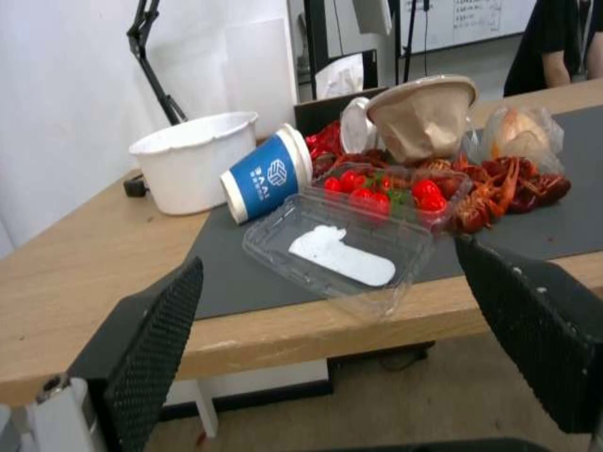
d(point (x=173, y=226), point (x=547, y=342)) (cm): 46.5
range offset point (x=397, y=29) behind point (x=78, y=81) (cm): 151.8
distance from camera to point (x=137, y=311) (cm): 8.2
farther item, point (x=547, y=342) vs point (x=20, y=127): point (x=20, y=127)
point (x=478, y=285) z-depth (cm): 10.5
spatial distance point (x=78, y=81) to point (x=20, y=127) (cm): 19.4
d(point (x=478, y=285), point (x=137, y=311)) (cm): 10.8
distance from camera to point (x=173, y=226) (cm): 46.2
